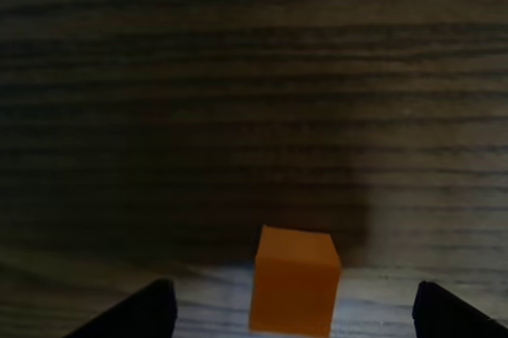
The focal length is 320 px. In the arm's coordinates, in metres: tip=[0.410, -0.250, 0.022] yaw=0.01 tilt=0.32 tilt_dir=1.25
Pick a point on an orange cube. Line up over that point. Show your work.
Orange cube: pixel (293, 282)
Where the gripper would land: (291, 292)
Offset right in the picture ≈ 0.001 m
Offset up in the picture ≈ 0.003 m
Picture right, in the arm's axes = (cos(yaw), sin(yaw)) = (cos(0.01), sin(0.01)) = (1.000, 0.010)
Picture up, in the arm's axes = (-sin(yaw), cos(yaw)) = (-0.010, 1.000)
Move = offset right × picture right + offset up × picture up = 0.001 × (1.000, 0.010) + 0.003 × (-0.010, 1.000) = (0.001, 0.003) m
Goal = tip + move = (0.410, -0.250) + (0.001, 0.003) = (0.411, -0.247) m
Length of the move = √(0.001² + 0.003²) = 0.003 m
Lined up already (within 0.02 m)? 0.003 < 0.02, so yes
